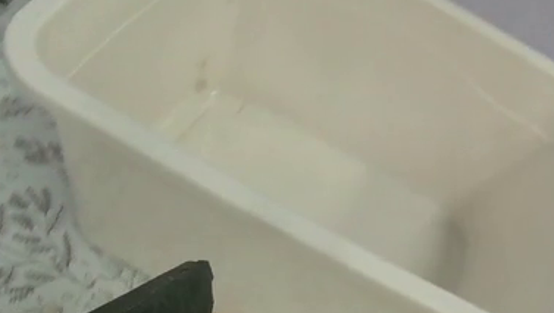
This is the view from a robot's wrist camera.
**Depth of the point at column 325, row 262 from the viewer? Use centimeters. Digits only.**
30.4

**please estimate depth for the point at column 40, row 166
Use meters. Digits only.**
0.506

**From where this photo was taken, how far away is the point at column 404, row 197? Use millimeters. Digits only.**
556

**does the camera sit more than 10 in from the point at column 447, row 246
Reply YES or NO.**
YES.

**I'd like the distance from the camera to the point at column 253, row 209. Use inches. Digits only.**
12.0

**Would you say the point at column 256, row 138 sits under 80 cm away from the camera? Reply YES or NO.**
YES.

